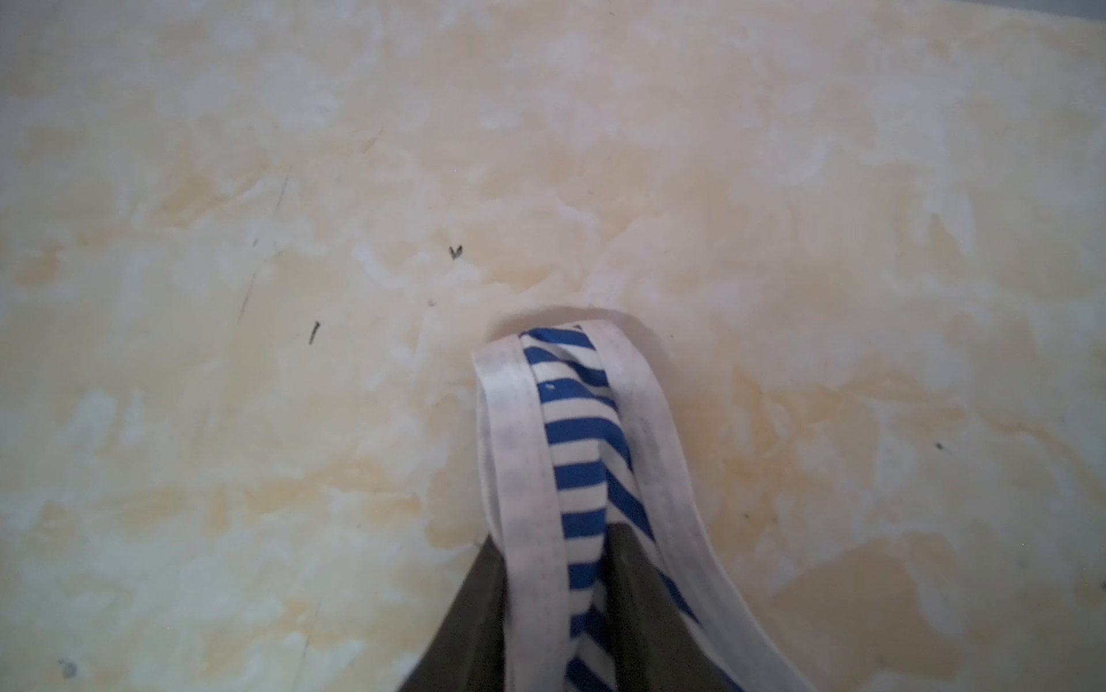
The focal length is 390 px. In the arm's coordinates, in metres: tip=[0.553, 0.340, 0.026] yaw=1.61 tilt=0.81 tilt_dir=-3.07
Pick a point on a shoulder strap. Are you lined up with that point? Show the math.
Shoulder strap: pixel (563, 457)
Where the gripper would land if lowered straight down: (555, 563)
Error right in the picture: about 0.003 m
Error up in the picture: about 0.022 m
Picture right, in the arm's axes = (cos(yaw), sin(yaw)) = (cos(1.61), sin(1.61)) = (-0.039, 0.999)
Picture up, in the arm's axes = (-sin(yaw), cos(yaw)) = (-0.999, -0.039)
Move = error right * picture right + error up * picture up = 0.003 * (-0.039, 0.999) + 0.022 * (-0.999, -0.039) = (-0.022, 0.002) m
Target = tip + move = (0.553, 0.340) + (-0.022, 0.002) = (0.531, 0.342) m
Length of the move = sqrt((-0.022)^2 + 0.002^2) = 0.022 m
Lined up (within 0.02 m)? 0.022 >= 0.02, so no
